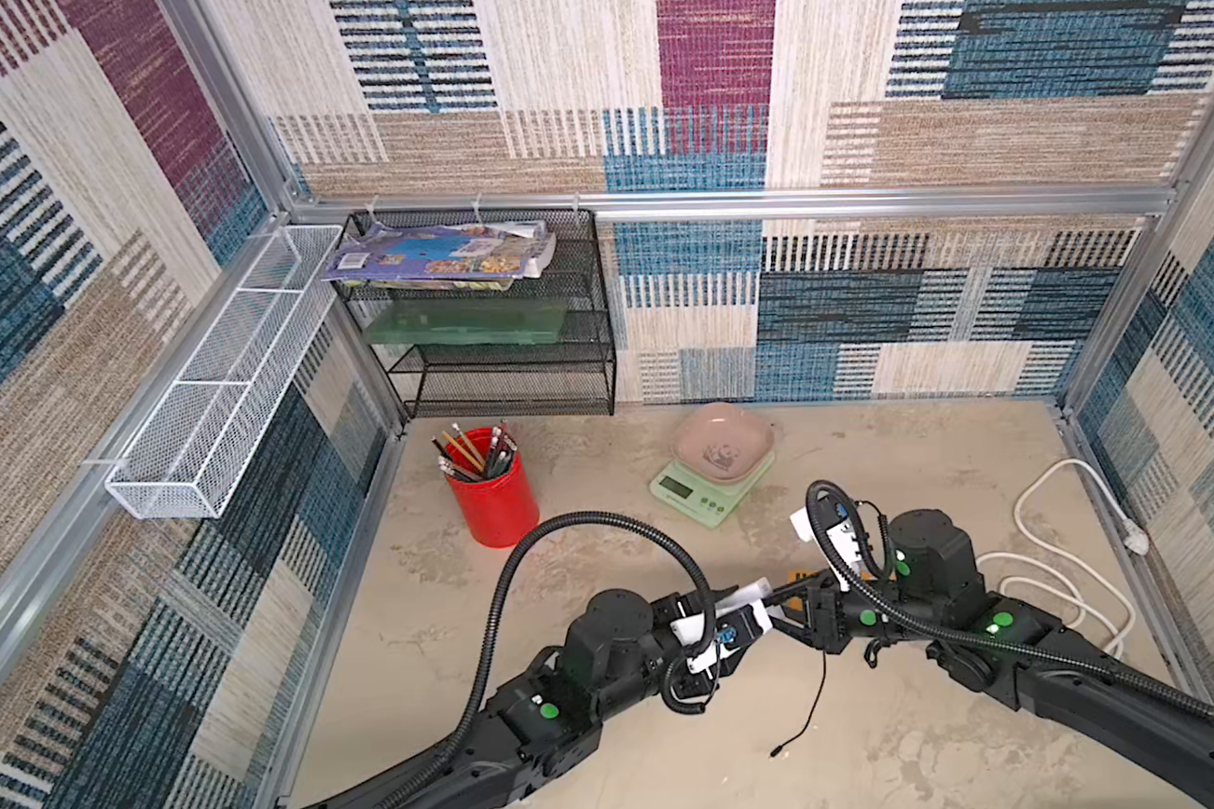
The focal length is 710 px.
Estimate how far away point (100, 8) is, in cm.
67.3
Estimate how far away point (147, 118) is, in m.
0.731
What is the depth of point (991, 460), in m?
1.152
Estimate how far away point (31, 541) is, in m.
0.588
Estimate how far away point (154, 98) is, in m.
0.742
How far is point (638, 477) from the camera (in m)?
1.144
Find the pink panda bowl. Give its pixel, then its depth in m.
(722, 442), 1.124 m
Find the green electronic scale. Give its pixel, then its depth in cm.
(709, 504), 107.9 cm
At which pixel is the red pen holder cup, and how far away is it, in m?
(485, 472), 1.002 m
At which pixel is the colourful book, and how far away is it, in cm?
(461, 256), 83.0 cm
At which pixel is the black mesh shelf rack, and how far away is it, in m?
(496, 310), 1.049 m
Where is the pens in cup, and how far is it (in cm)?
(471, 453), 99.7 cm
